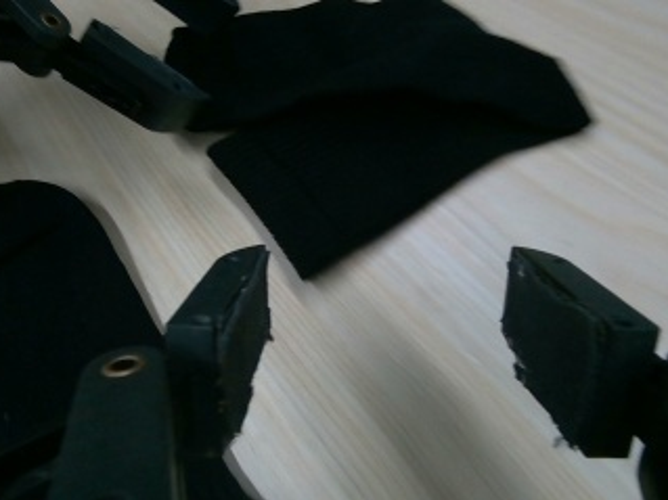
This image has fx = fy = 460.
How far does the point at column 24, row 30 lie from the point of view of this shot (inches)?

5.2 inches.

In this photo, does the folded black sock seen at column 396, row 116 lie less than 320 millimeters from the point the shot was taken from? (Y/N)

Y.

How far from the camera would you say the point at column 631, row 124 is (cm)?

16.5 centimeters.

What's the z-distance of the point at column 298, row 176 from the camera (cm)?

17.8 centimeters.

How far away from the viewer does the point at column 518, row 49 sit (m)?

0.188 meters.

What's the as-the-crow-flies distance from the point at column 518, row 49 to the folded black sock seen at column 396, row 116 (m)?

0.060 meters.

